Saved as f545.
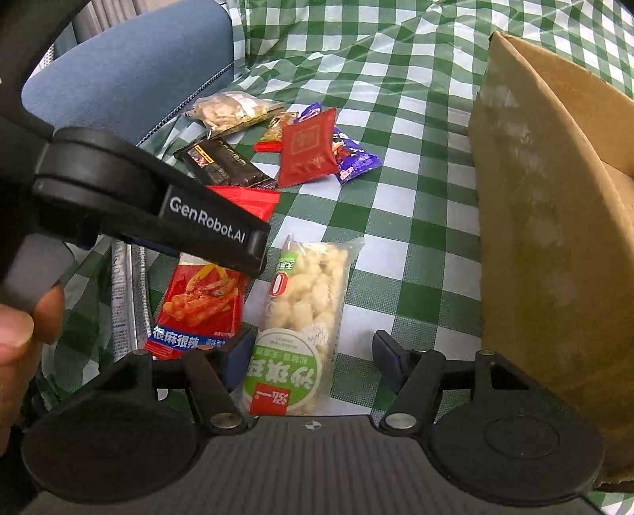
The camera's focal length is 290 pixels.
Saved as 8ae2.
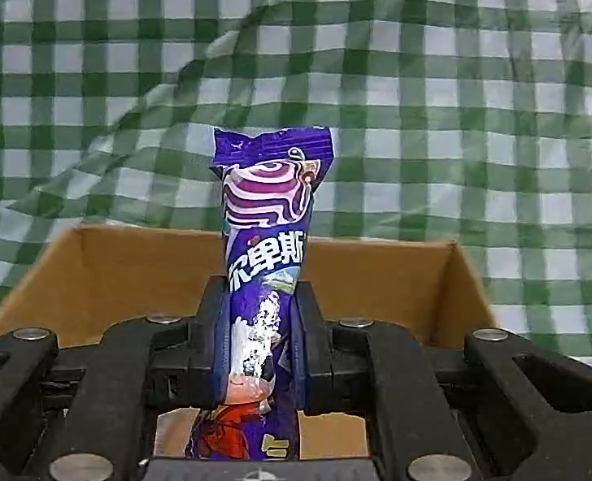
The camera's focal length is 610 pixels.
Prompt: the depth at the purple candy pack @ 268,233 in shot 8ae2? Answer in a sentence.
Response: The camera sees the purple candy pack @ 268,233 in shot 8ae2 at a depth of 14.5 centimetres.

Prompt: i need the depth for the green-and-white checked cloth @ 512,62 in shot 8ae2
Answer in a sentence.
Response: The camera is separated from the green-and-white checked cloth @ 512,62 in shot 8ae2 by 59.2 centimetres.

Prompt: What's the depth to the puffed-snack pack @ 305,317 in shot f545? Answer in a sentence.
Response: Along the camera's viewing axis, the puffed-snack pack @ 305,317 in shot f545 is 13.1 centimetres out.

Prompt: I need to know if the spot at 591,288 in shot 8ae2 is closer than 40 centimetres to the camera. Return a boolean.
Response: false

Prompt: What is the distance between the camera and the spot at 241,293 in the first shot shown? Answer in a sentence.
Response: The distance between the lens and the spot at 241,293 in the first shot shown is 18.2 centimetres.

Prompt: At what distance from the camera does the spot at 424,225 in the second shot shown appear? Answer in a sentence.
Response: The spot at 424,225 in the second shot shown appears at a camera distance of 56.0 centimetres.

